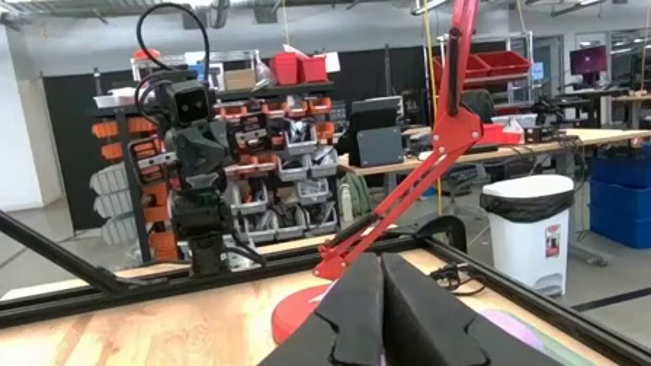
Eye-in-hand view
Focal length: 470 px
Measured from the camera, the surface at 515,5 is 4.78 m away.
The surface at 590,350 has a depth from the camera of 0.45 m.
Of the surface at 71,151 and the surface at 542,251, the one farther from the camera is the surface at 71,151.
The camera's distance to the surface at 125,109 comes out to 2.26 m.
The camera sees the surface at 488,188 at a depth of 2.23 m.
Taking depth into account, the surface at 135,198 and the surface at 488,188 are 1.74 m apart.
